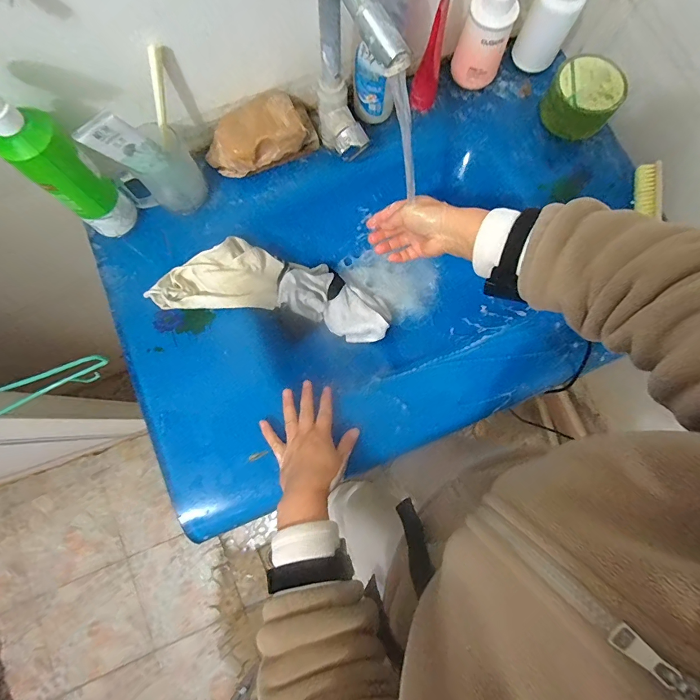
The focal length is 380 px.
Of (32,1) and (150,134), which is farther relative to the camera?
(150,134)

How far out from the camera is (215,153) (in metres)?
0.539

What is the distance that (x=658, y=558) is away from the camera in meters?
0.180

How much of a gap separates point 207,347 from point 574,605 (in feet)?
1.545

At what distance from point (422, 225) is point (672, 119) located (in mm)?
474

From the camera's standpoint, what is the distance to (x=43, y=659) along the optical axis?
111.9cm

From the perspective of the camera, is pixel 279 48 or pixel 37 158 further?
pixel 279 48

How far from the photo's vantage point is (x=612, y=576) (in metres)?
0.186

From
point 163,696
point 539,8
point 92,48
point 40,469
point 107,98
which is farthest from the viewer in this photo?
point 40,469

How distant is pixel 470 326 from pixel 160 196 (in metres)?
0.481

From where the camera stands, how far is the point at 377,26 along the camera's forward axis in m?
0.320

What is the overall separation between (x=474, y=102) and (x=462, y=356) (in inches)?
15.43

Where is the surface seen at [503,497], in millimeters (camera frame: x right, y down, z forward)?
(107, 103, 265)

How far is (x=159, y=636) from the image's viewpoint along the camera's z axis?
112.5cm

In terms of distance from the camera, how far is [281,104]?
0.509 metres

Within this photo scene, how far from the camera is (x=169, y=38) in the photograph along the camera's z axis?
413 millimetres

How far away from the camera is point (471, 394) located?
1.698ft

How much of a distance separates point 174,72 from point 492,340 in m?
0.519

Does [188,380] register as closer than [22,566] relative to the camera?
Yes

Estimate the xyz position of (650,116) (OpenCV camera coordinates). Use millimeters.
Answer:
(483, -375, 611)

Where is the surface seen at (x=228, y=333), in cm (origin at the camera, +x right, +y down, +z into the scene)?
(-16.8, -2.2, 52.5)

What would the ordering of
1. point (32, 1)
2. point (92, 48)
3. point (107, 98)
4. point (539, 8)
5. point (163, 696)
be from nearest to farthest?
point (32, 1) → point (92, 48) → point (107, 98) → point (539, 8) → point (163, 696)

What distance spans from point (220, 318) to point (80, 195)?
21.6cm
